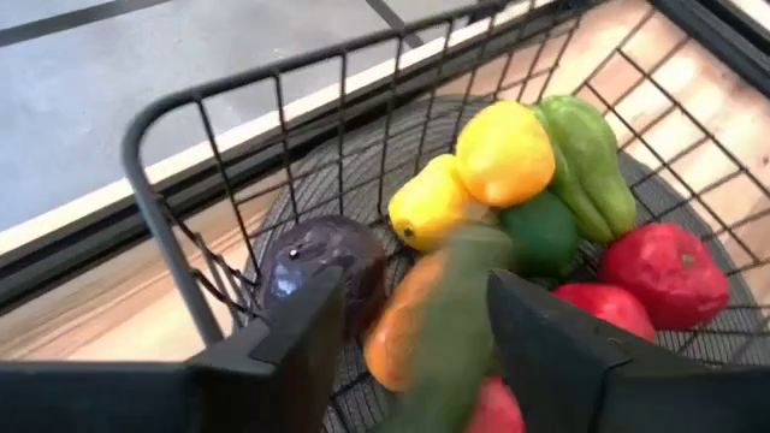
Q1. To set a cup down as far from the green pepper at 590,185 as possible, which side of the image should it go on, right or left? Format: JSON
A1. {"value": "left"}

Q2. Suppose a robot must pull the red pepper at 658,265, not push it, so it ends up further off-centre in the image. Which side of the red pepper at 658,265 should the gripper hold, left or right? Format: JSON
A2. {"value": "right"}

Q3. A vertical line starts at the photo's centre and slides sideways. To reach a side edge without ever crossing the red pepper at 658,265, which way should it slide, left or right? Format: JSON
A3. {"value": "left"}

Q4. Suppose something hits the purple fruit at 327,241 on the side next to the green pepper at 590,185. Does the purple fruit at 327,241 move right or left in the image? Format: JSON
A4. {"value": "left"}

